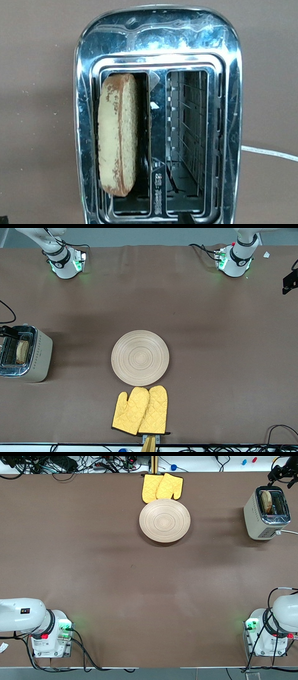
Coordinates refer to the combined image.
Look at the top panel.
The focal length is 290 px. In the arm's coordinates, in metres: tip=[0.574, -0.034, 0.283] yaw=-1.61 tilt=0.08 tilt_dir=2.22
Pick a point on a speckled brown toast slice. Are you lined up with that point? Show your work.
Speckled brown toast slice: at (118, 133)
Spot straight below the gripper: (103, 178)
Offset right in the image ≈ 0.013 m
Offset up in the image ≈ 0.037 m
Image right, in the arm's axes = (cos(yaw), sin(yaw)) = (cos(-1.61), sin(-1.61)) = (-0.039, -0.999)
Image up, in the arm's axes = (-sin(yaw), cos(yaw)) = (0.999, -0.039)
Move = offset right × image right + offset up × image up = 0.013 × (-0.039, -0.999) + 0.037 × (0.999, -0.039) = (0.036, -0.014) m
Target = tip + move = (0.574, -0.034) + (0.036, -0.014) = (0.610, -0.048) m
Length of the move = √(0.036² + (-0.014)²) = 0.039 m
Lined up (within 0.02 m)? 0.039 ≥ 0.02, so no
